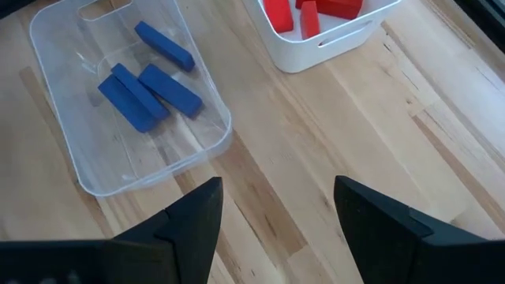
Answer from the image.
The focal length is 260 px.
### In a sideways sweep starting at the far left edge of the camera view, does the gripper line up with the blue block at column 156, row 40 before or after its current spot?
Before

### Would the blue block at column 156, row 40 have to move leftward in the image to sit directly above or below the red block at column 309, row 18?
No

